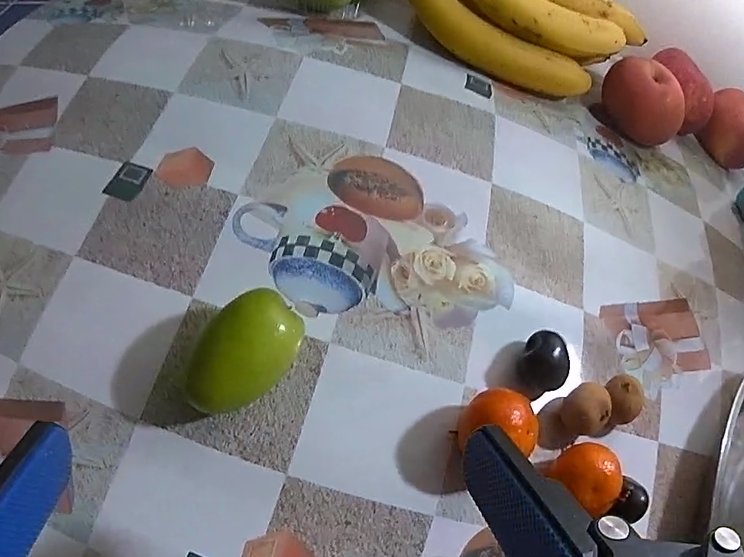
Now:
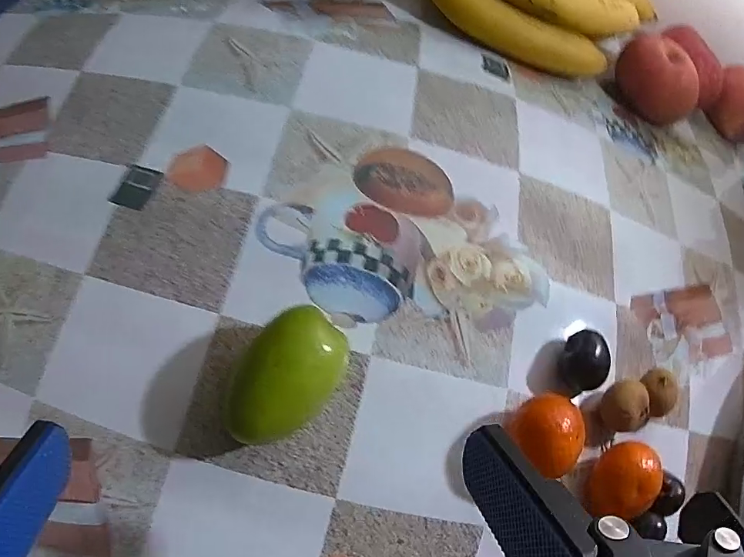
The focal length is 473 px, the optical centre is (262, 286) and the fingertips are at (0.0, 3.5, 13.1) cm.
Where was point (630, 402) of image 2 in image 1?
[589, 404]
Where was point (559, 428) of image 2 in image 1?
[508, 421]
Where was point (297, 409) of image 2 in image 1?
[251, 384]
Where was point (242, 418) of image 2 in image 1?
[199, 389]
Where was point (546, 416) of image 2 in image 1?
[496, 408]
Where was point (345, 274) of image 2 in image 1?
[311, 267]
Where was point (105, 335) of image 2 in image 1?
[87, 310]
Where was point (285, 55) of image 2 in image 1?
[275, 68]
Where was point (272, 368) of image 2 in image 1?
[229, 344]
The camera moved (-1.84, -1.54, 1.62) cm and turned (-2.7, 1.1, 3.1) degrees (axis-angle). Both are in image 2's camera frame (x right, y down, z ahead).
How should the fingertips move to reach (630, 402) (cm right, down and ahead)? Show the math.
Same point in image 1: (589, 404)
Lens distortion: too large to triangulate
Depth by eye ≈ 16.2 cm
Right of the camera ≈ 16.7 cm
Down from the camera ≈ 5.3 cm
Offset = (right, down, depth) - fingertips = (16.7, 5.3, 16.2) - (0.0, 3.5, 13.1) = (16.7, 1.8, 3.1) cm
If I closed now, would that point be between the fingertips? no
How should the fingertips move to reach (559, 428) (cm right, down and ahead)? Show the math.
Same point in image 1: (508, 421)
Lens distortion: too large to triangulate
Depth by eye ≈ 15.1 cm
Right of the camera ≈ 11.5 cm
Down from the camera ≈ 5.5 cm
Offset = (right, down, depth) - fingertips = (11.5, 5.5, 15.1) - (0.0, 3.5, 13.1) = (11.5, 2.0, 2.0) cm
If I closed now, would that point be between the fingertips? no
